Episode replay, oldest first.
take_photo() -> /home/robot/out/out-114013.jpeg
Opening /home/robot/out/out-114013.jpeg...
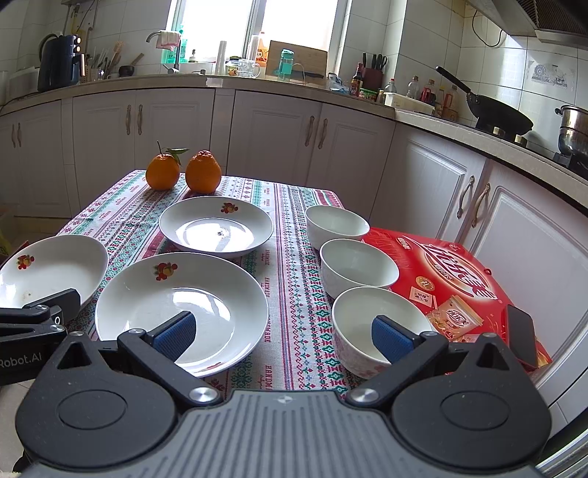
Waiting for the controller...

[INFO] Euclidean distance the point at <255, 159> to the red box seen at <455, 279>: 98.2 centimetres
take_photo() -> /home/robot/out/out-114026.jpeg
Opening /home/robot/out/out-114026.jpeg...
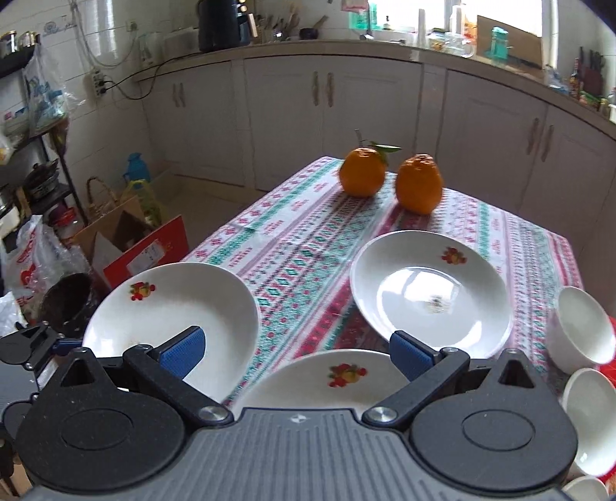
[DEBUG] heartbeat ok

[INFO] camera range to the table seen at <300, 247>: 36.3 centimetres
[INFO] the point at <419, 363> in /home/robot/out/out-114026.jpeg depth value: 9.9 centimetres
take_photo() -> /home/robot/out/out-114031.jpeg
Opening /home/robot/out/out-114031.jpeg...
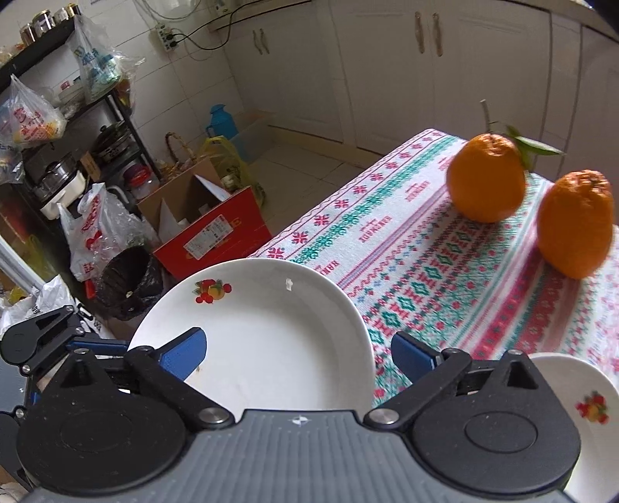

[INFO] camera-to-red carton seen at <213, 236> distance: 73.5 centimetres
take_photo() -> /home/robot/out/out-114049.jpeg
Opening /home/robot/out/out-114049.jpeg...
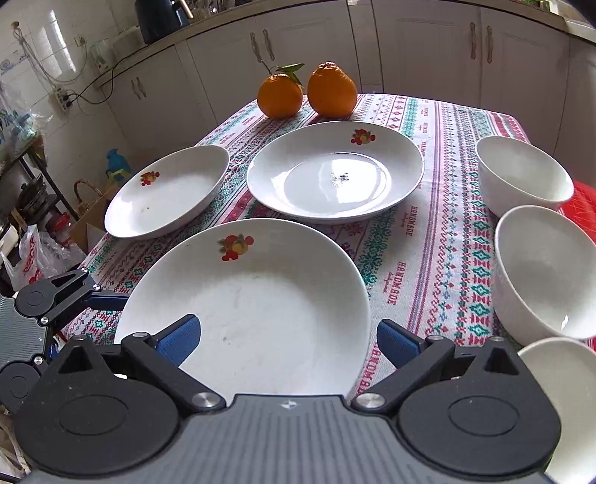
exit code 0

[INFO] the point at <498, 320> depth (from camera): 15.6 centimetres
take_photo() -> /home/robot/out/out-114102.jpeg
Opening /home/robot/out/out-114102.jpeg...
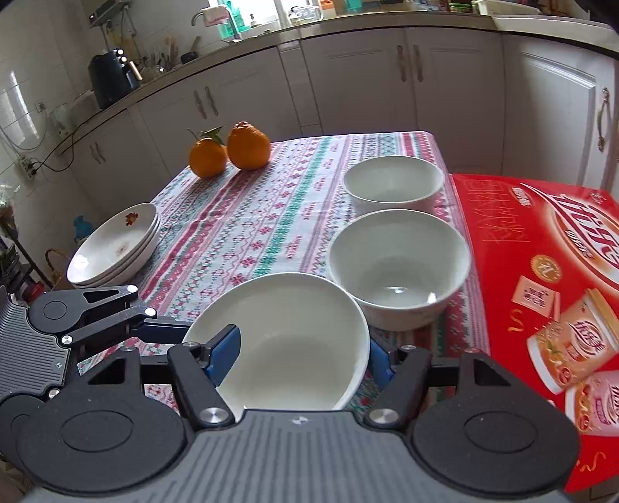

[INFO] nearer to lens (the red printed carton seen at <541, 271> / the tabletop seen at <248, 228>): The red printed carton
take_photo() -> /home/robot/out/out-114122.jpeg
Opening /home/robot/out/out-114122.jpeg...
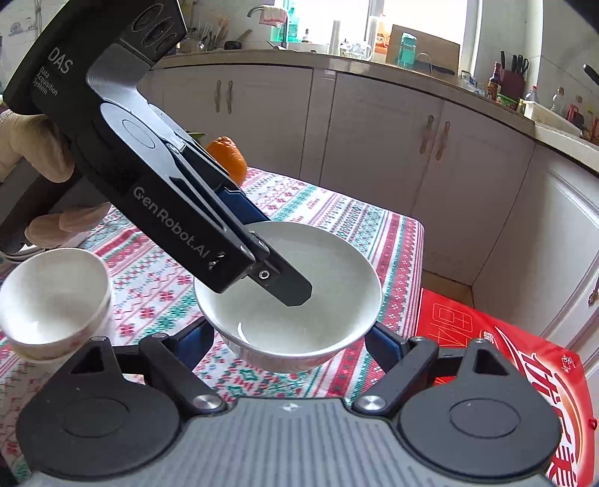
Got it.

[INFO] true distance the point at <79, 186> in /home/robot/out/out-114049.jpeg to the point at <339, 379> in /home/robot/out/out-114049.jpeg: 181.0 centimetres
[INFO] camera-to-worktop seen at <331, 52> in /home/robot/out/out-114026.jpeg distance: 82.5 centimetres
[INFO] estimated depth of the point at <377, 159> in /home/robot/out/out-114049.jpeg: 30.2 centimetres
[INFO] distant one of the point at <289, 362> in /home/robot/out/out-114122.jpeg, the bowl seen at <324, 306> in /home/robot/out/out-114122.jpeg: The bowl seen at <324, 306> in /home/robot/out/out-114122.jpeg
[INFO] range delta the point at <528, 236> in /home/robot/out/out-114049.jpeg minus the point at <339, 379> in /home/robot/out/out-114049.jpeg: 2.5 centimetres
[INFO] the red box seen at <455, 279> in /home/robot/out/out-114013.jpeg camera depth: 47.1 centimetres
